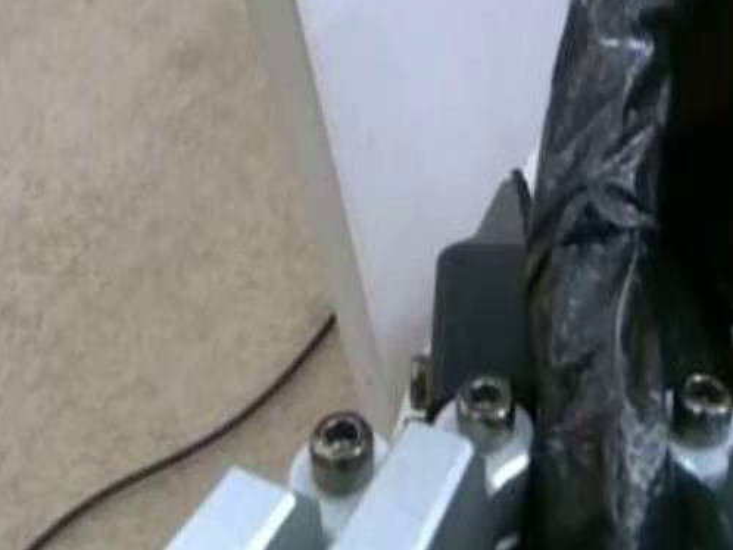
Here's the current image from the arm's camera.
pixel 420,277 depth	12.5 inches
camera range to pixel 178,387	24.4 inches
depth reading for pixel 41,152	29.6 inches
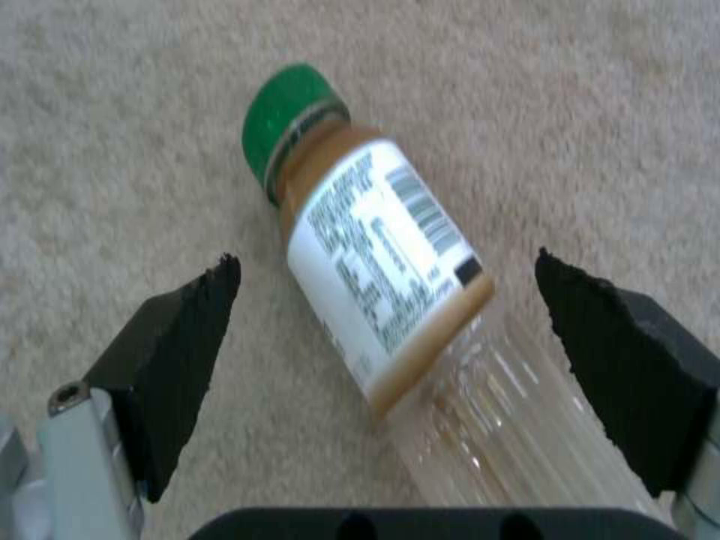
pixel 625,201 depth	7.2 inches
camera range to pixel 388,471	5.4 inches
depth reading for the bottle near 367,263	4.3 inches
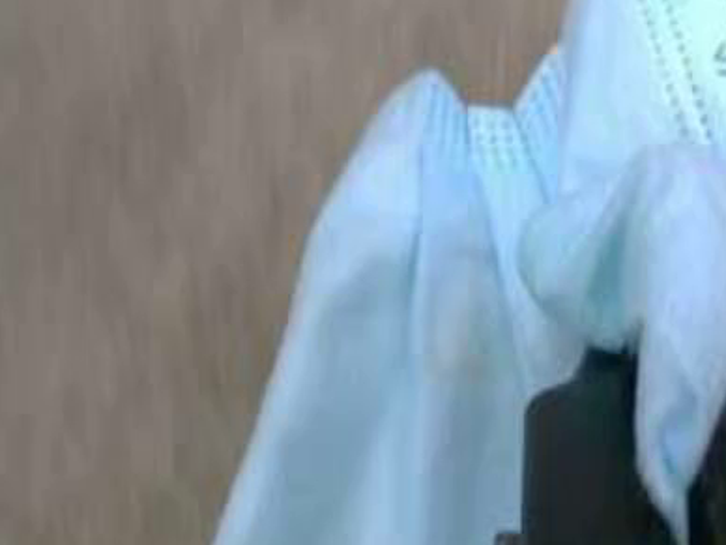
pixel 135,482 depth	7.1 inches
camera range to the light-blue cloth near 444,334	5.0 inches
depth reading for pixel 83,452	7.4 inches
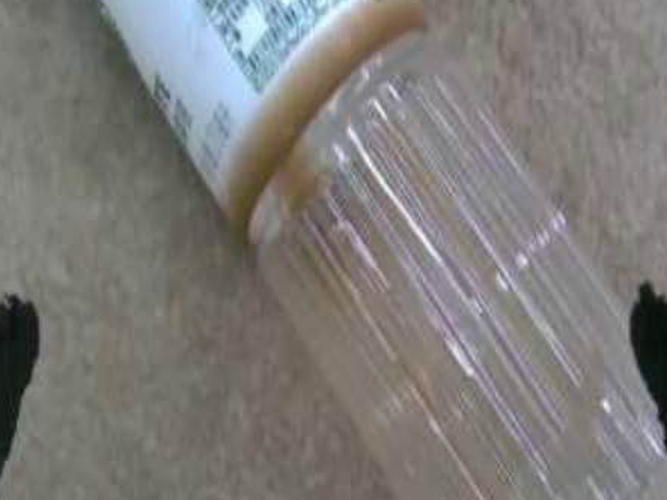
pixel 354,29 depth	5.6 inches
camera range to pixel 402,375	6.4 inches
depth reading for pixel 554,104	8.2 inches
